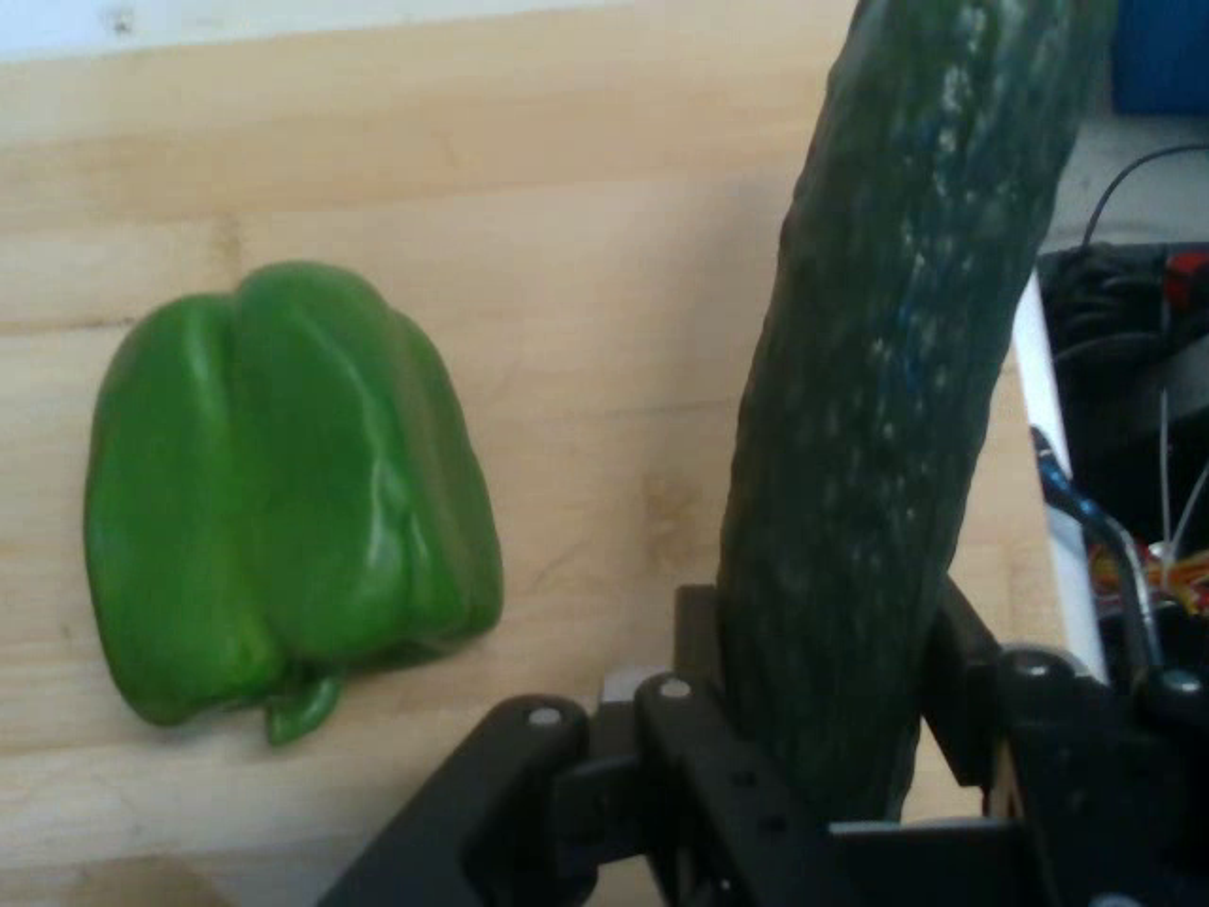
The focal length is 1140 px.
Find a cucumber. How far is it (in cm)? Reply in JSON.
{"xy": [920, 208], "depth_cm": 14.2}
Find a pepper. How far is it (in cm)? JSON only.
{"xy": [291, 528], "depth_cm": 20.0}
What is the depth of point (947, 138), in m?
0.14
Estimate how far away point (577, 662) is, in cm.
25.6
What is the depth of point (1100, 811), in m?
0.10
